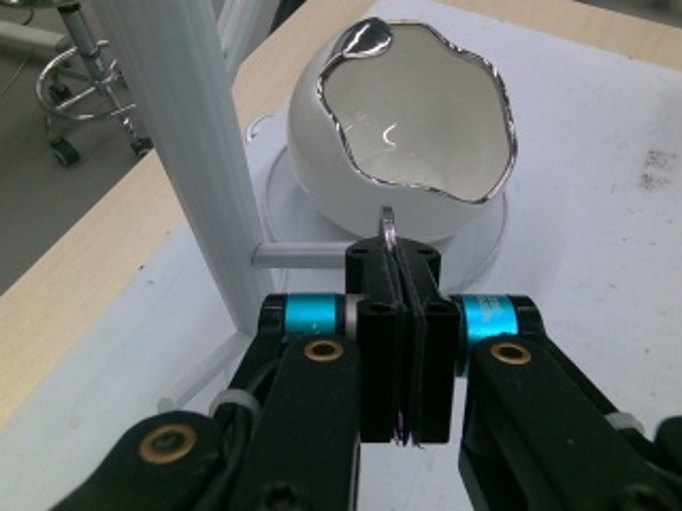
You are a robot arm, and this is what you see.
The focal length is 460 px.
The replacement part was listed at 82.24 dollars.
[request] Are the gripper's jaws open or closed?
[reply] The gripper's jaws are closed, or very nearly so.
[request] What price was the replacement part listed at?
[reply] 82.24 dollars
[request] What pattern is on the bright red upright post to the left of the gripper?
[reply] The post is white, not red, and has no bold pattern.
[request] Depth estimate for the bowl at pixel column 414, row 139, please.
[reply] About 12.5 inches
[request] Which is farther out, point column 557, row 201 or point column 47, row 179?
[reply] Point column 47, row 179
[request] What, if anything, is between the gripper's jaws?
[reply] A thin, shiny piece that looks metallic is pinched between the jaws, with its rounded tip sticking out.
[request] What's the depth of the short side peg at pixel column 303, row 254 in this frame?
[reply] About 5.3 inches
